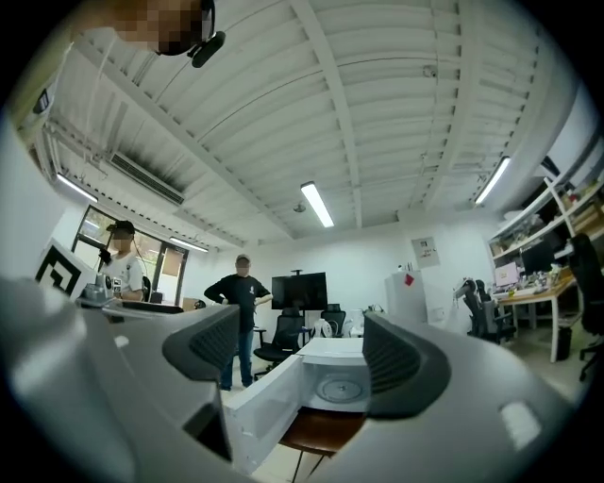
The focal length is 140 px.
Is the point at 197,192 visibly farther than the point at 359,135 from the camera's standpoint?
Yes

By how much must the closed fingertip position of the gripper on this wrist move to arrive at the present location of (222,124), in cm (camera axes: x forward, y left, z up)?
(131.0, 103.8, 146.9)

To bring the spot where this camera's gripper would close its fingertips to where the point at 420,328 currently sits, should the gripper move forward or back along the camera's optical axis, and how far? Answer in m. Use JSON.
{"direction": "back", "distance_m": 0.058}

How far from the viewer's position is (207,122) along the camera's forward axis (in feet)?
4.35

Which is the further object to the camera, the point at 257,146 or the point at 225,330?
the point at 257,146

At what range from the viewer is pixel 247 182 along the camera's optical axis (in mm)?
2312

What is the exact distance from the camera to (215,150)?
171.2cm

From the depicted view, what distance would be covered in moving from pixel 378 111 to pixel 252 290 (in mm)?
2878

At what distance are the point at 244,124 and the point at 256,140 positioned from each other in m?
0.27

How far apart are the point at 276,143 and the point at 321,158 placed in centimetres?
68.3

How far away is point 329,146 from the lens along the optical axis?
1820mm

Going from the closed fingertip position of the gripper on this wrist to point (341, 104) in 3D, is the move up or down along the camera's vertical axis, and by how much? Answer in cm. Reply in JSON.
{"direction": "up", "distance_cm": 150.8}

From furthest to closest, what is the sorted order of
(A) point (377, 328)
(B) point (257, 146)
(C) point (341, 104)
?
1. (B) point (257, 146)
2. (C) point (341, 104)
3. (A) point (377, 328)

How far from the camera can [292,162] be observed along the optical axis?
2.04m

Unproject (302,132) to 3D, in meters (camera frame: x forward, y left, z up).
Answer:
(1.632, 0.006, 1.339)

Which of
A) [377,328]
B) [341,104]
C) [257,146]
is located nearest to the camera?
[377,328]

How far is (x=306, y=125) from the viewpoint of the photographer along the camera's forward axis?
1553 mm

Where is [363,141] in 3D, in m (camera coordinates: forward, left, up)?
(1.744, -0.879, 1.333)

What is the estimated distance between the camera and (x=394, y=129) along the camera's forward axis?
152.3 centimetres

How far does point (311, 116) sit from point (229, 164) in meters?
1.42

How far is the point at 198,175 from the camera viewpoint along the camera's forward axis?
6.721ft

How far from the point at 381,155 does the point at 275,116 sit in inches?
65.55

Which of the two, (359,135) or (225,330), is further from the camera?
(359,135)

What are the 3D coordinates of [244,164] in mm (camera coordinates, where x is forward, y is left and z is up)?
(1999, 908, 1090)

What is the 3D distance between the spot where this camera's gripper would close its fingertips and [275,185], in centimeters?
252.3

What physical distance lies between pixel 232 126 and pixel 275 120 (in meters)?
0.56

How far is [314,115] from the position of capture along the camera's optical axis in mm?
1435
